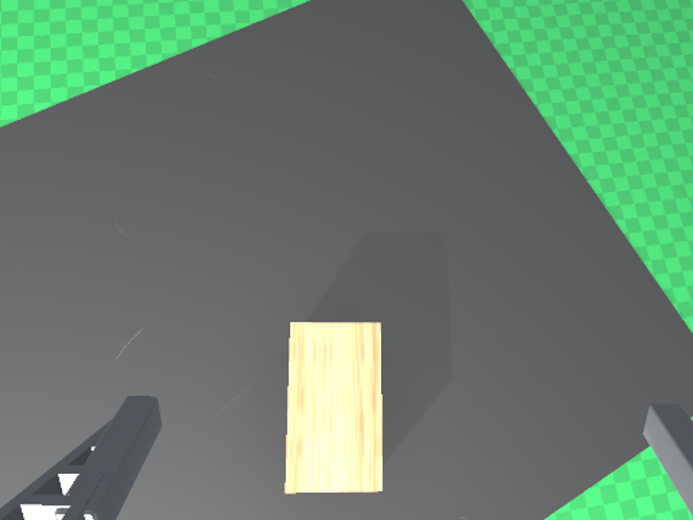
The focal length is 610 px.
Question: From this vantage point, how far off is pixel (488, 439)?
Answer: The range from the camera to pixel (488, 439) is 314 mm.

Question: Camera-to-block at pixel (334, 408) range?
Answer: The block at pixel (334, 408) is at a depth of 260 mm.

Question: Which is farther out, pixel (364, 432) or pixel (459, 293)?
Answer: Comparing pixel (364, 432) with pixel (459, 293), the object at greater depth is pixel (459, 293).

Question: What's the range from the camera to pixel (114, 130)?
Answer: The depth at pixel (114, 130) is 350 mm.

